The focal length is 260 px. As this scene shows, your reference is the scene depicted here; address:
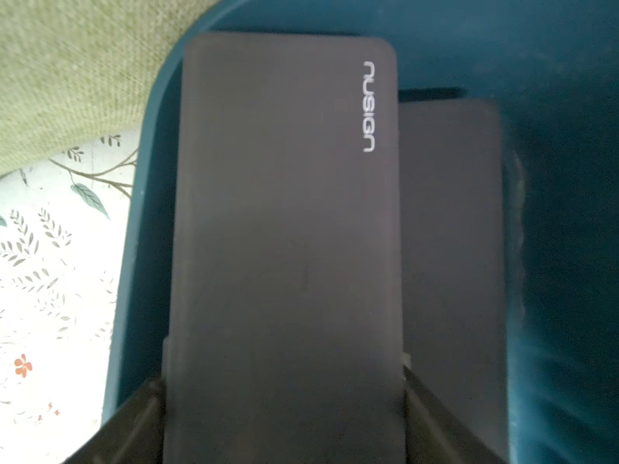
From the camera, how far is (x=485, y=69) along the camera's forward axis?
0.356 feet

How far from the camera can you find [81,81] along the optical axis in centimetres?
8.9

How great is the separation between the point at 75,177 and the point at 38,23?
12.8 cm

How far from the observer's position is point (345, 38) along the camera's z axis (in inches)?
3.43

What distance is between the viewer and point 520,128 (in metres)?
0.123

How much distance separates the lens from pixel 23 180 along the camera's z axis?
0.540 feet

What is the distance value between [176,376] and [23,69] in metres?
0.106

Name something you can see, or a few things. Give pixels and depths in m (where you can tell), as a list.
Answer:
- blue bin (577, 201)
- top black case (284, 241): 0.080 m

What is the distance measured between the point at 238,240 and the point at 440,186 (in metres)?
0.087

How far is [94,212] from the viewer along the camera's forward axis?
158 mm

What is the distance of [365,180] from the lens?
8.5cm

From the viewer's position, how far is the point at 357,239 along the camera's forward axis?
83mm

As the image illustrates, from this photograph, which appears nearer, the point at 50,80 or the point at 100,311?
the point at 50,80

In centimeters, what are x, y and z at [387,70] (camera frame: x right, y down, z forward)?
(2.5, -5.0, 8.8)

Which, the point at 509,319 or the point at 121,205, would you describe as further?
the point at 121,205

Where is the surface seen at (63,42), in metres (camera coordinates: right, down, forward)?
(-0.078, -0.056, 0.073)

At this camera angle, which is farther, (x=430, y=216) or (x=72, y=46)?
(x=430, y=216)
